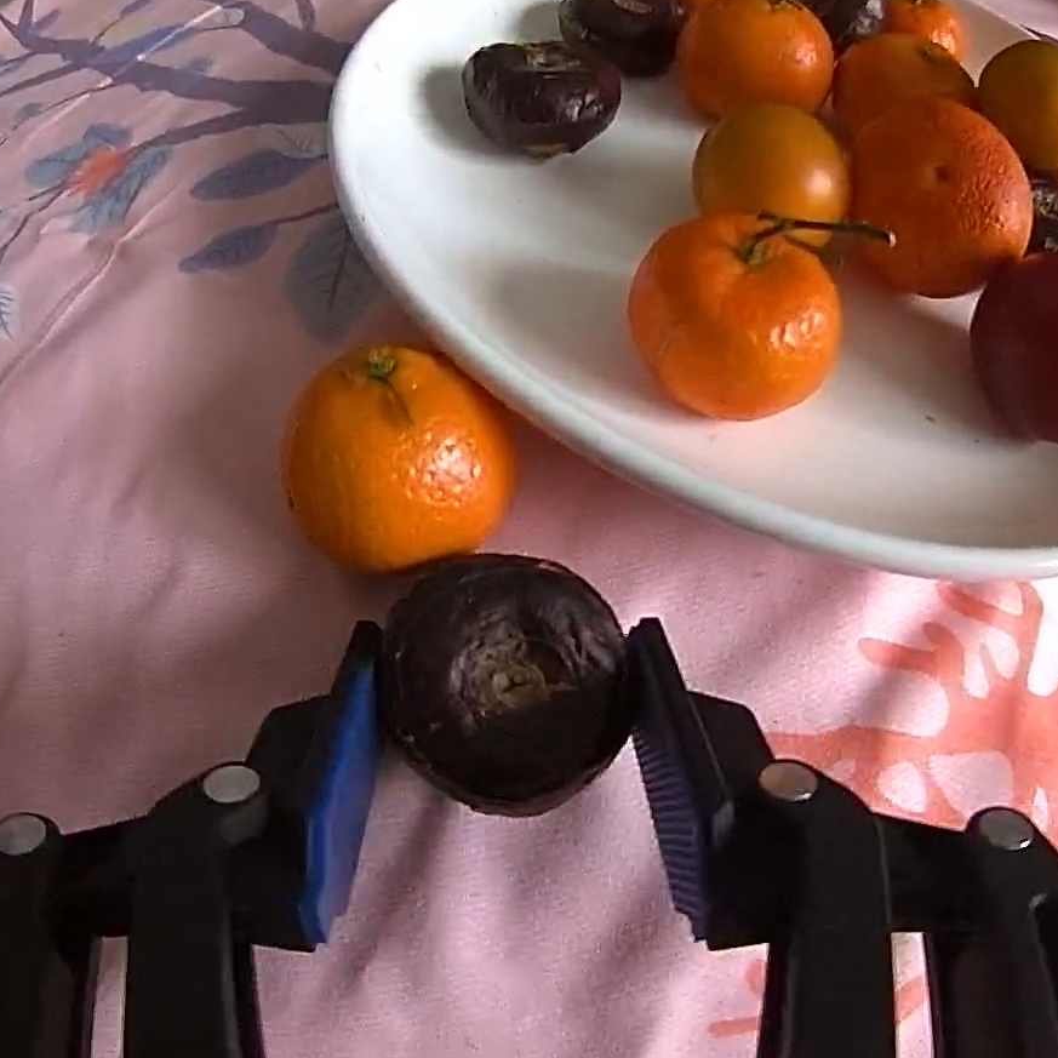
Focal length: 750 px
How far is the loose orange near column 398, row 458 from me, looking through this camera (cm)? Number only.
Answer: 11.2
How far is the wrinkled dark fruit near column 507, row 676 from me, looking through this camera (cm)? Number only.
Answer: 10.5
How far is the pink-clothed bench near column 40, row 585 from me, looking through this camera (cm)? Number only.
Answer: 13.5
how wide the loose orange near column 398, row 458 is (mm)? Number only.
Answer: 38
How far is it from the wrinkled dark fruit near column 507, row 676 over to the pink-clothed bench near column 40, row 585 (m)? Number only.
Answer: 0.104
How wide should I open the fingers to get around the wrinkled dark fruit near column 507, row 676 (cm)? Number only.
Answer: 3.7
